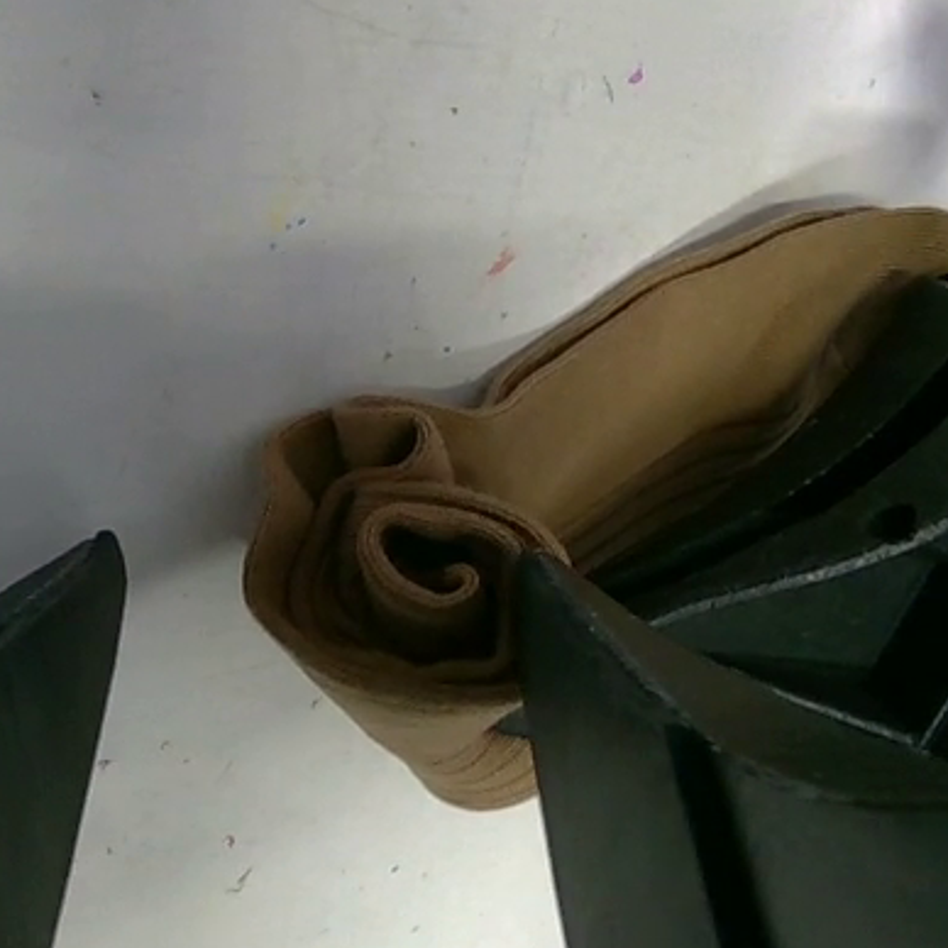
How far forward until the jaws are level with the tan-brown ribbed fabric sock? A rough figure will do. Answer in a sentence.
I'd say 14 millimeters.
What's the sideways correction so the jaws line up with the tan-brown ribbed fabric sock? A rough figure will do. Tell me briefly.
From here, 14 millimeters to the right.
